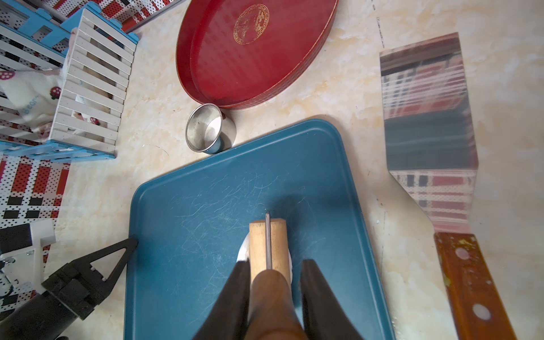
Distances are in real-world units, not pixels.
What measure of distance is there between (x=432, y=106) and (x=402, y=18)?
110mm

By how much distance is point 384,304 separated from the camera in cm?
17.5

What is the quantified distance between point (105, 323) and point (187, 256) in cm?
22.8

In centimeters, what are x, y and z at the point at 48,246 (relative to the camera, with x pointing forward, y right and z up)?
(48.2, -57.2, -18.9)

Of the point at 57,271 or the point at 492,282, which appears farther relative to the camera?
the point at 57,271

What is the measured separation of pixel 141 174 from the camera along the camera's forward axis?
1.241ft

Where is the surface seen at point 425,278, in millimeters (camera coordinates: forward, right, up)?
(173, 139, -95)

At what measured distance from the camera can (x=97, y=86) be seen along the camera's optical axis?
1.364 feet

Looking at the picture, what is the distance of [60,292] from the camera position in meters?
0.234

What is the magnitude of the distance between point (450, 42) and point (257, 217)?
28.1 centimetres

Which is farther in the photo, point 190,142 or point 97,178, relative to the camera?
point 97,178

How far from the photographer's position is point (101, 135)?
415 mm

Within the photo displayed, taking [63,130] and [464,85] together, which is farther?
[63,130]

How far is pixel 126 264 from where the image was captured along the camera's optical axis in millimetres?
343

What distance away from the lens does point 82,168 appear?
19.03 inches

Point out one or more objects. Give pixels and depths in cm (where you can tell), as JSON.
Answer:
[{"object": "blue tray", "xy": [191, 220], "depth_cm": 29.6}, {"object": "small metal ring", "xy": [205, 131]}, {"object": "wooden roller", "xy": [279, 245], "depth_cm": 18.1}, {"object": "steel scraper", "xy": [426, 118], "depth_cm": 19.6}]

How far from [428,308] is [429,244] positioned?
52 mm

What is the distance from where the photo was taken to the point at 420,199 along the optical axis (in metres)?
0.186
